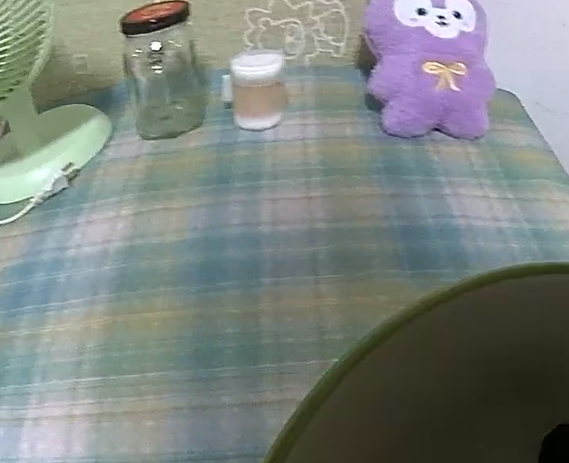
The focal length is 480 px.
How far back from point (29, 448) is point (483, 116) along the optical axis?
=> 0.214 m
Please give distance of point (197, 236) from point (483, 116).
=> 0.324 m
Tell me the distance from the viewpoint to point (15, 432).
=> 0.281 m
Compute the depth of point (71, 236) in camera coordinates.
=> 0.416 m
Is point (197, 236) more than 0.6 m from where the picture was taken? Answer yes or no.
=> no
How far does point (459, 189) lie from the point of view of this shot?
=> 0.431 m
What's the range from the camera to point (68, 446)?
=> 0.272 m
